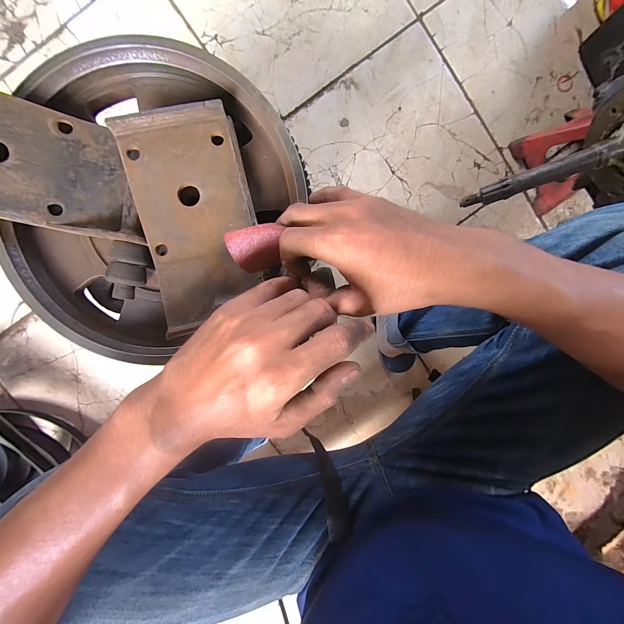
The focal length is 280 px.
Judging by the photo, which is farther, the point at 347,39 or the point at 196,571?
the point at 347,39

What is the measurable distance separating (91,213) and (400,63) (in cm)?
66.5

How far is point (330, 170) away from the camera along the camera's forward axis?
23.94 inches

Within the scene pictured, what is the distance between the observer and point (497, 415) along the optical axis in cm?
29.5

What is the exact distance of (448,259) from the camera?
0.556 ft

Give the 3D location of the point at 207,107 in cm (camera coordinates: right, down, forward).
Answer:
(-9.4, -18.3, 25.0)

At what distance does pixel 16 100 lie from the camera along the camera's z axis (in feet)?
0.790

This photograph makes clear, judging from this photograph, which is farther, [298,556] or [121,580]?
[298,556]

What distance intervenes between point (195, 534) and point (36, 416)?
65.8 cm

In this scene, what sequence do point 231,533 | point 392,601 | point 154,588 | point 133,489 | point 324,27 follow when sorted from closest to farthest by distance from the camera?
point 133,489 → point 392,601 → point 154,588 → point 231,533 → point 324,27

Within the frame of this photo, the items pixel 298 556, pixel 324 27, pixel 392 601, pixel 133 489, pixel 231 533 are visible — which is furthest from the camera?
pixel 324 27

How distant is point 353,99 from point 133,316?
60.7 cm

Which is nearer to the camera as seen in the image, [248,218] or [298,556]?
[248,218]

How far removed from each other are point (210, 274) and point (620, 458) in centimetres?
104.0

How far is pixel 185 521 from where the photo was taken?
0.832 feet

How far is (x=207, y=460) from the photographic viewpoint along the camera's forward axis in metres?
0.368

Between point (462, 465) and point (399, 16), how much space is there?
824 mm

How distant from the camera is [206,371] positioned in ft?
0.510

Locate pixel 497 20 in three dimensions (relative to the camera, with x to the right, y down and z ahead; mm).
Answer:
(381, -602, 589)

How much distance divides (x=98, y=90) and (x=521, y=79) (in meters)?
0.782

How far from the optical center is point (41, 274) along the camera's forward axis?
288mm

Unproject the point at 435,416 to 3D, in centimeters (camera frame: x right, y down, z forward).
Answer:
(15.2, 12.9, 34.8)

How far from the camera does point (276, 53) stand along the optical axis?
573mm
